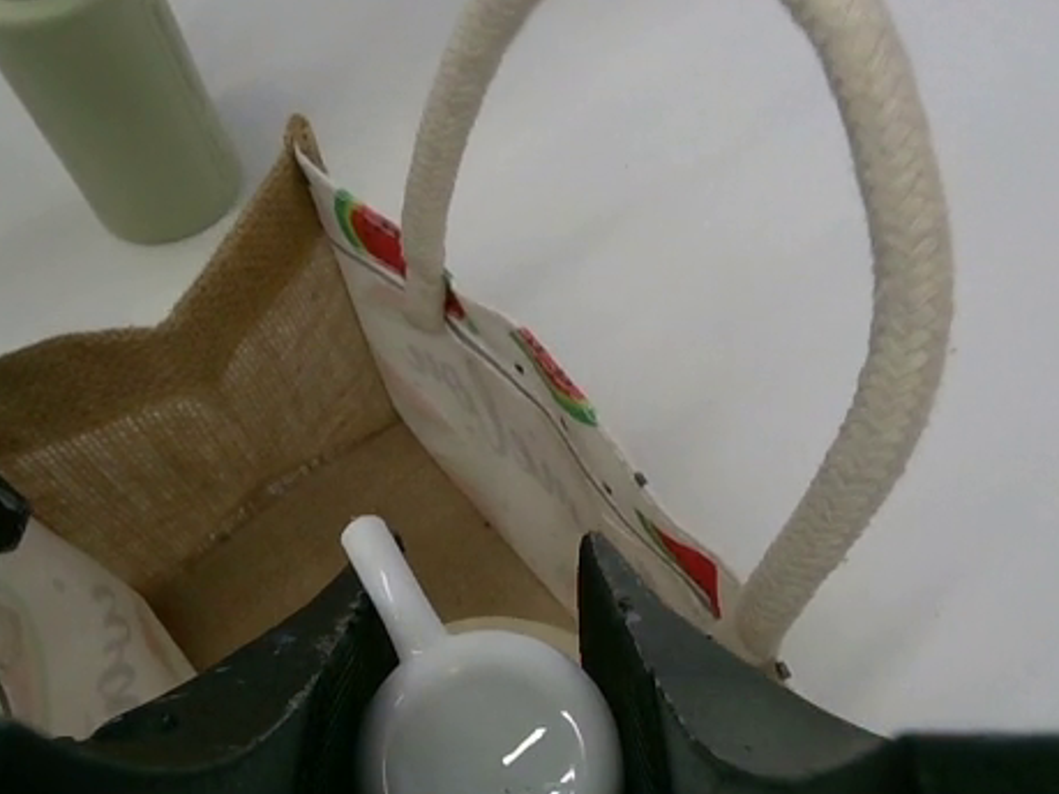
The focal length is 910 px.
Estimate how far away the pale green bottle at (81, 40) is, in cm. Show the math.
Actual size ≈ 6.6 cm
Edge pixels: (3, 76), (167, 2)
Size in pixels = √((167 − 3)² + (76 − 2)²) = 180 px
Depth = focal length × actual size ÷ size in pixels = 910 × 6.6 ÷ 180 = 33.4 cm
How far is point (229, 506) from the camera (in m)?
0.29
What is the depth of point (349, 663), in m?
0.10
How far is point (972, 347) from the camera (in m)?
0.37
